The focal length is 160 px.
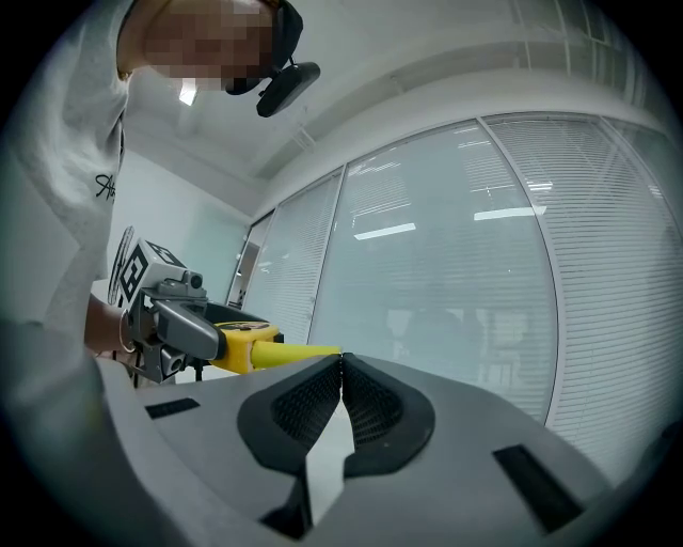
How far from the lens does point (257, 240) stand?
83.33 inches

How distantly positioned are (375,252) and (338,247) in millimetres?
255

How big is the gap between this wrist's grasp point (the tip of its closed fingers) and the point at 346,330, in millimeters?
670

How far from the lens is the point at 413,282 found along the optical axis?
0.628 meters

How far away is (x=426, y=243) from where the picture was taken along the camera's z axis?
0.644 metres

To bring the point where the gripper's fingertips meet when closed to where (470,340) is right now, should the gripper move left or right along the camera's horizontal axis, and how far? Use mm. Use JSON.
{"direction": "right", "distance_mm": 429}

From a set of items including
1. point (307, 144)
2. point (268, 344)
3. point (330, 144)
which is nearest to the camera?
point (268, 344)

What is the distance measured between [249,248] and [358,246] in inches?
84.87

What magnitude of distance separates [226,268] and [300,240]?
1684 mm

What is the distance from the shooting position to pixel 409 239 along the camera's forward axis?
69.8 cm

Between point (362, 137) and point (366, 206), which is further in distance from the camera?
point (362, 137)

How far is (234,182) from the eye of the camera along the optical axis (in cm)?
227.0

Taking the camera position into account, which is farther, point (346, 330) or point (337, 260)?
point (337, 260)

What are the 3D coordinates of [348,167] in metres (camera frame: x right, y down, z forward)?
(0.042, -0.915, 1.223)

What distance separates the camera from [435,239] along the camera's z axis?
0.621m

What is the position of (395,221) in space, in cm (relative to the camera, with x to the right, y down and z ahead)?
(26.2, -27.0, 77.4)

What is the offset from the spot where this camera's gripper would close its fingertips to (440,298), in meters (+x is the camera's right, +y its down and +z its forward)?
(0.366, 0.035, 0.438)

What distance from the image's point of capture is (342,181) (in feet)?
3.862

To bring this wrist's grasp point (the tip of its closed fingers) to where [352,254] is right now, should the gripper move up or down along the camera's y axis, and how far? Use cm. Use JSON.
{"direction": "up", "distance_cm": 16.3}

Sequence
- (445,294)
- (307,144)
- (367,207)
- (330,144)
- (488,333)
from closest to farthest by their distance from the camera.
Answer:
(488,333), (445,294), (367,207), (330,144), (307,144)

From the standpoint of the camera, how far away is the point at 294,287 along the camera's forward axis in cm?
109.0

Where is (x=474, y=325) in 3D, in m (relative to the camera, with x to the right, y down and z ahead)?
(0.440, 0.169, 0.444)

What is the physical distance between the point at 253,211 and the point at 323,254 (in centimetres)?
233.1

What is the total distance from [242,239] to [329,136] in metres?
2.012

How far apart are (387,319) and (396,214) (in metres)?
0.529

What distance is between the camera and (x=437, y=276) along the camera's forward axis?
0.577 meters
